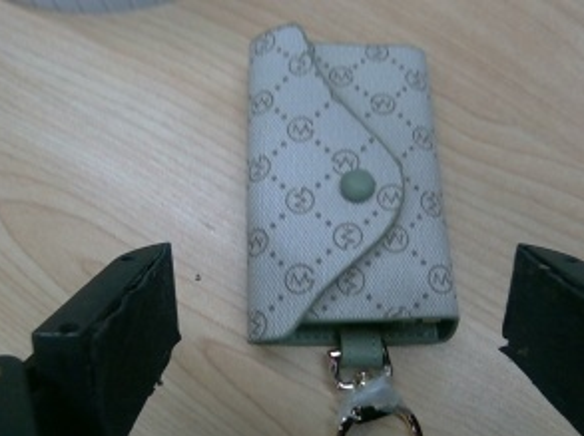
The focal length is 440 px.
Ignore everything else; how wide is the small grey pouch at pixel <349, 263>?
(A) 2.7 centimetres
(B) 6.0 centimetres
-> (B) 6.0 centimetres
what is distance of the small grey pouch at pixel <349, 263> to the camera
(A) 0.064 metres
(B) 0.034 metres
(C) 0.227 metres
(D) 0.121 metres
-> (D) 0.121 metres
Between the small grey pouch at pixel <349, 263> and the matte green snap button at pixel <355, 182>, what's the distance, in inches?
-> 1.0 inches
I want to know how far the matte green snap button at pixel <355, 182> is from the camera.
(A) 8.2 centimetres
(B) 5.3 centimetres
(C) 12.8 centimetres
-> (C) 12.8 centimetres
